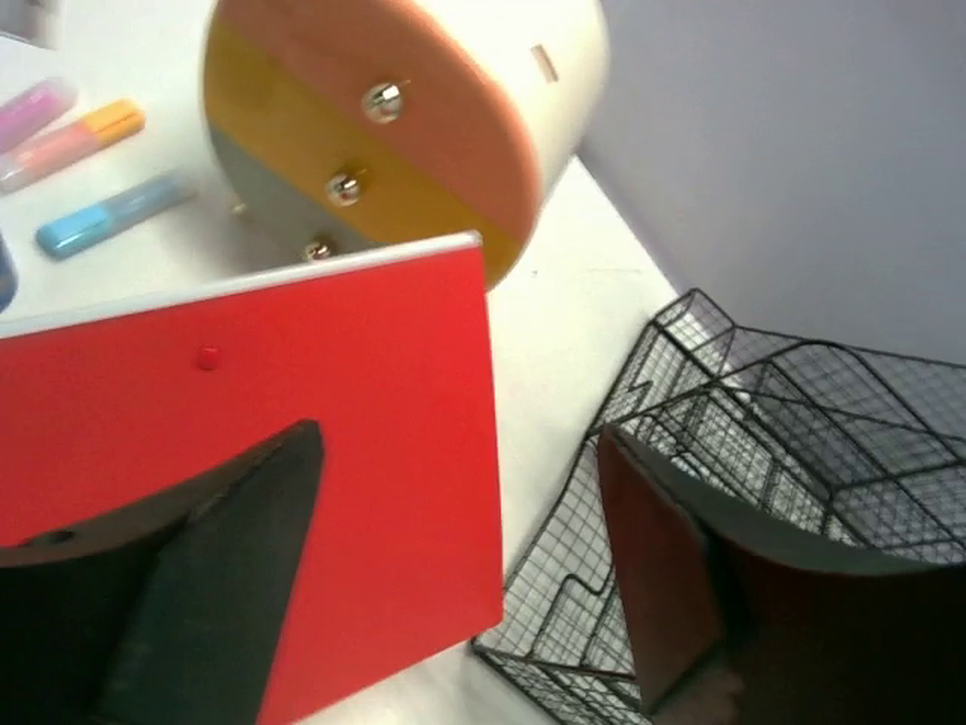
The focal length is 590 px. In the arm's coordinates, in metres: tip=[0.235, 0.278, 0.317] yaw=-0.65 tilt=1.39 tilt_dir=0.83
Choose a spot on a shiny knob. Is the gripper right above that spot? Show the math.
Shiny knob: pixel (384, 98)
Spot straight below the gripper: (275, 582)
Gap right in the picture ≈ -0.012 m, ignoring height (the point only appears right of the landing spot because of the viewpoint)
Gap up in the picture ≈ 0.221 m
Picture right, in the arm's axes = (cos(yaw), sin(yaw)) = (cos(-0.65), sin(-0.65)) = (0.796, -0.605)
Picture up, in the arm's axes = (-sin(yaw), cos(yaw)) = (0.605, 0.796)
Move = gap right · picture right + gap up · picture up = -0.012 · (0.796, -0.605) + 0.221 · (0.605, 0.796) = (0.124, 0.183) m
New position = tip + move = (0.235, 0.278) + (0.124, 0.183) = (0.359, 0.461) m
Distance to move = √(0.124² + 0.183²) = 0.221 m
Lined up (within 0.02 m)? 0.221 ≥ 0.02, so no
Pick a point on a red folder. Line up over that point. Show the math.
Red folder: pixel (126, 404)
Spot straight below the gripper: (275, 582)
Gap right in the picture ≈ -0.086 m
Gap up in the picture ≈ 0.027 m
Picture right, in the arm's axes = (cos(yaw), sin(yaw)) = (cos(-0.65), sin(-0.65)) = (0.796, -0.605)
Picture up, in the arm's axes = (-sin(yaw), cos(yaw)) = (0.605, 0.796)
Move = gap right · picture right + gap up · picture up = -0.086 · (0.796, -0.605) + 0.027 · (0.605, 0.796) = (-0.052, 0.074) m
New position = tip + move = (0.235, 0.278) + (-0.052, 0.074) = (0.183, 0.352) m
Distance to move = √((-0.052)² + 0.074²) = 0.090 m
Lined up before the move (within 0.02 m)? 0.090 ≥ 0.02, so no
